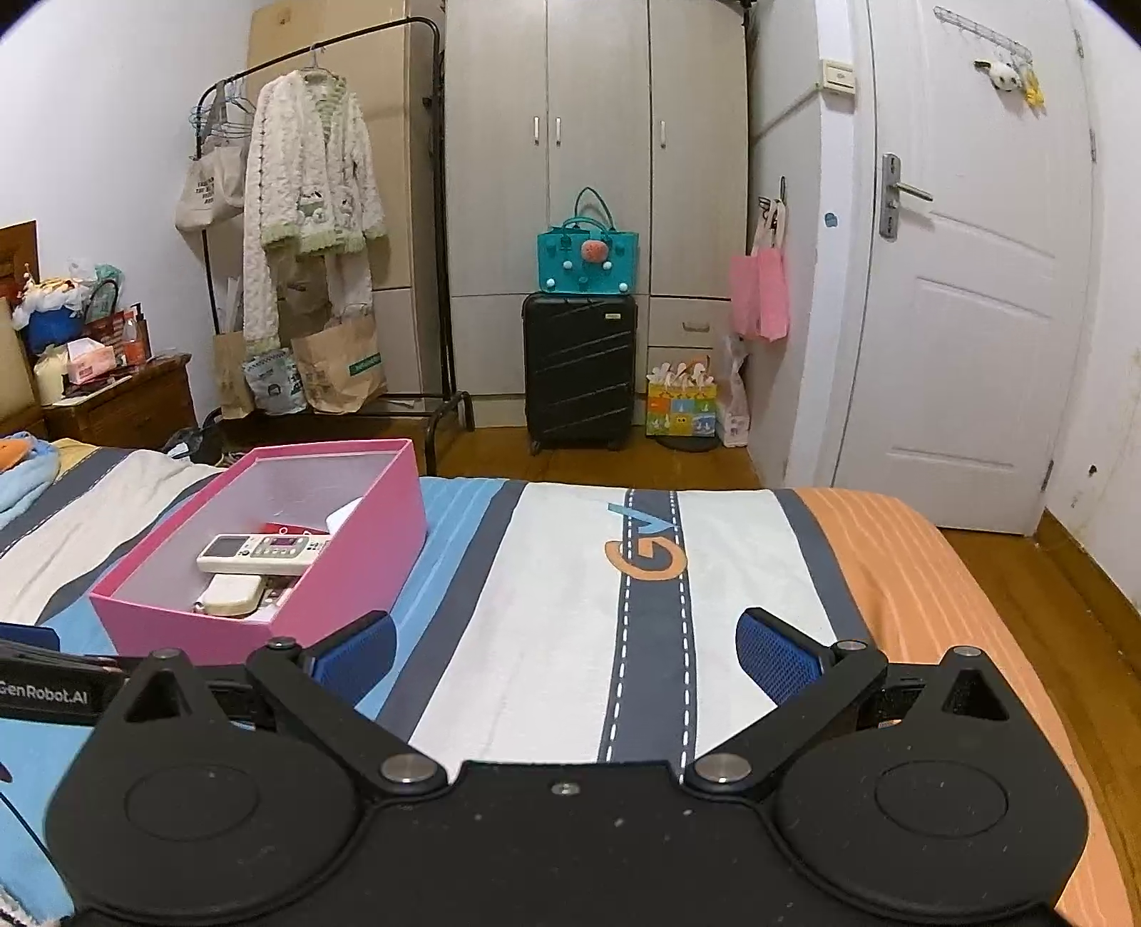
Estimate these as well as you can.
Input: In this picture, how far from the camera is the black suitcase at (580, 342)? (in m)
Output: 1.620 m
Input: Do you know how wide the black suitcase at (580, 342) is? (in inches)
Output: 13.7 in
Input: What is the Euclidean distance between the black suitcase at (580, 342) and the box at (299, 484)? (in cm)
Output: 122.8 cm
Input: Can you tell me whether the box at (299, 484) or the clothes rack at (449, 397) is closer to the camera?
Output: The box
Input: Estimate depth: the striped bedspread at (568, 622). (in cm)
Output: 42.6 cm
